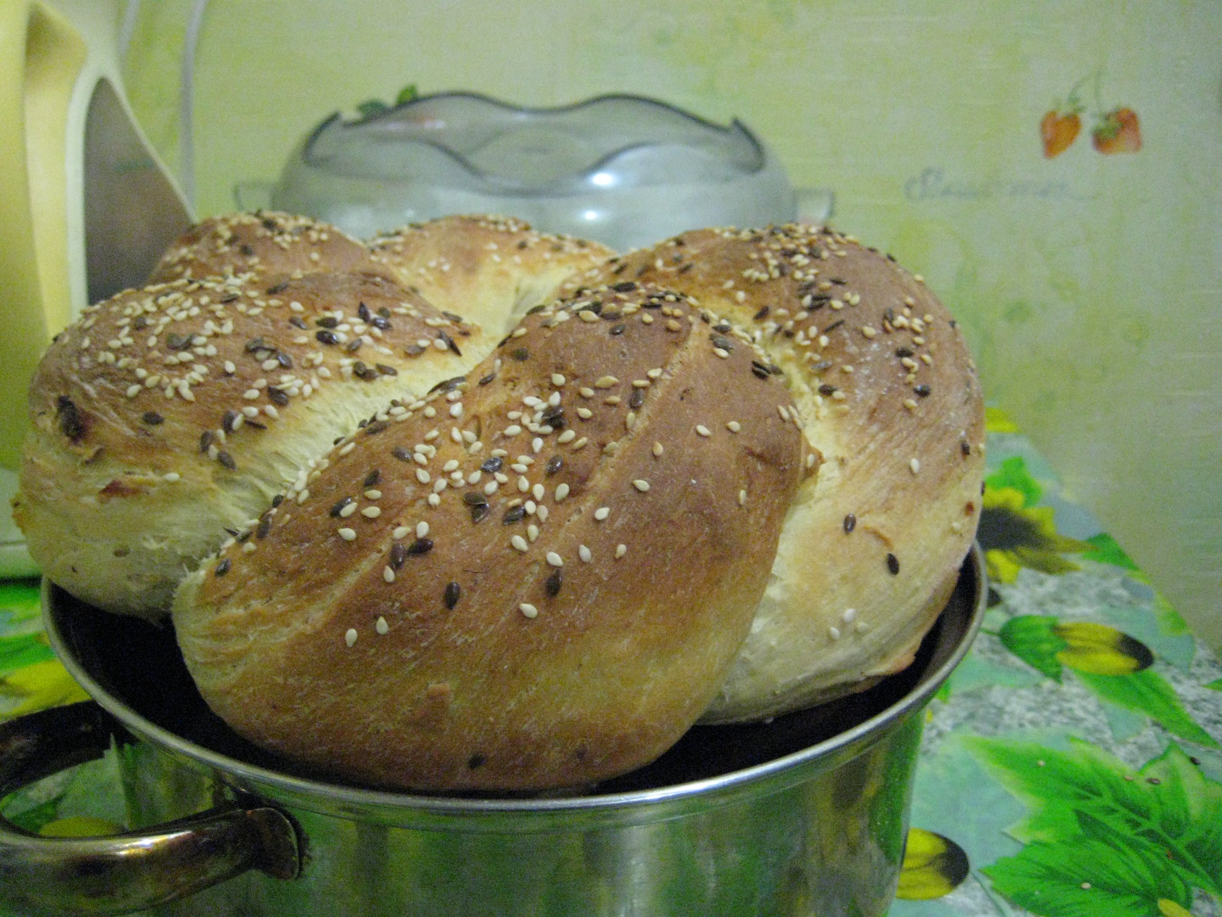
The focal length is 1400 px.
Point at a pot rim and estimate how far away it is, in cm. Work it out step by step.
Pixel: (518, 807)
Edges: (107, 712), (936, 690)
Size in pixels = sqrt((936 - 107)^2 + (712 - 690)^2) = 829 px
Physical size: about 17.8 cm
Distance = focal length * physical size / size in pixels = 1400 * 17.8 / 829 = 30.1 cm
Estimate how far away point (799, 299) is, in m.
0.39
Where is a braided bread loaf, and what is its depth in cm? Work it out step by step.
Pixel: (506, 486)
Edges: (22, 486), (975, 486)
Size in pixels = 975 - 22 = 953 px
Physical size: about 23.5 cm
Distance = focal length * physical size / size in pixels = 1400 * 23.5 / 953 = 34.5 cm
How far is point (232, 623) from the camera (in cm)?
32.4
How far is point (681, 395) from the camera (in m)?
0.33
